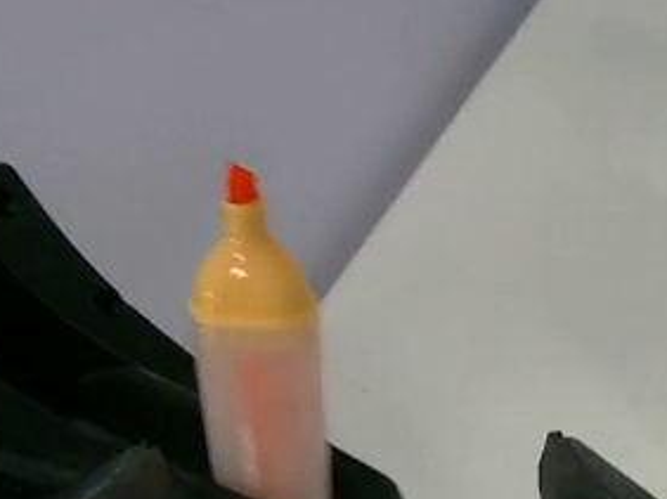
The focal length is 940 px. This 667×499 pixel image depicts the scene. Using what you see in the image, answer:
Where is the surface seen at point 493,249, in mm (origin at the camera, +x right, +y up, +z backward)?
(94, -1, -546)

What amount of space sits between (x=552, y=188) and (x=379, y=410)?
164mm

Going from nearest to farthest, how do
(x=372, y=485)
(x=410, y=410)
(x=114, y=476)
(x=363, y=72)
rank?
(x=114, y=476)
(x=372, y=485)
(x=410, y=410)
(x=363, y=72)

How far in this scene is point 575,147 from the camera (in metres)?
0.535

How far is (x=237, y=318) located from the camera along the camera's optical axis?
158 mm

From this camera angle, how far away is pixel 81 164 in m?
0.598

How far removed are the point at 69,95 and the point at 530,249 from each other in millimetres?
289

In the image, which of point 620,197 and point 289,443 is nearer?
point 289,443

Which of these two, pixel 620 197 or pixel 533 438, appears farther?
pixel 620 197

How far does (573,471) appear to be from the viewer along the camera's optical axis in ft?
0.418

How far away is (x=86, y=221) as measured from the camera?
0.613m

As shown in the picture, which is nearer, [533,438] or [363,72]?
[533,438]

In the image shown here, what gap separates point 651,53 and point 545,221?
111 millimetres

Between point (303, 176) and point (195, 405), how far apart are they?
1.518ft

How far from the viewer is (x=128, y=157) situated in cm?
60.7

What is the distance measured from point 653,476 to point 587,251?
0.452ft

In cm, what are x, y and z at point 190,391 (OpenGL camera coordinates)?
(-3.1, -3.1, -20.2)

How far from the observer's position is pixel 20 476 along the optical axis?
0.168 m

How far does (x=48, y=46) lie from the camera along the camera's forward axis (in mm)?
565

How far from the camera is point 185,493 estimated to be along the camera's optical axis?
0.173 meters

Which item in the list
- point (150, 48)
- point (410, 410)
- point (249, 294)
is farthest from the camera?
point (150, 48)

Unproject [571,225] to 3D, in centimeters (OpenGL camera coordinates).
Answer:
(12.9, 1.2, -50.6)

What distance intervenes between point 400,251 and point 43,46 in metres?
0.249
